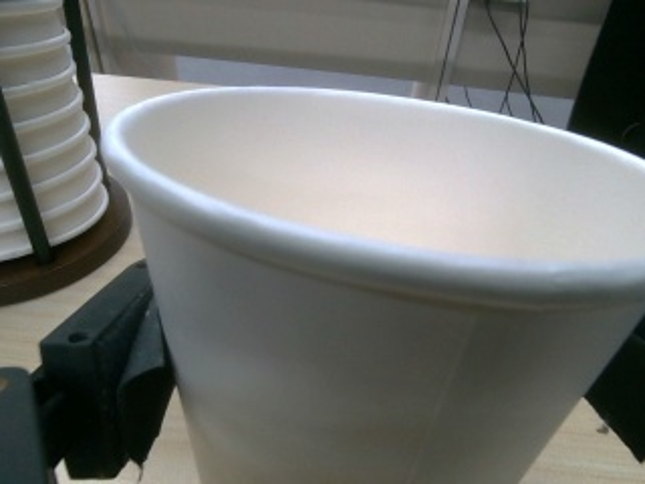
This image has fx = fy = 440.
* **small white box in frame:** No.
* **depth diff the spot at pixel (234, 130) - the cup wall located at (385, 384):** 0.038 metres.
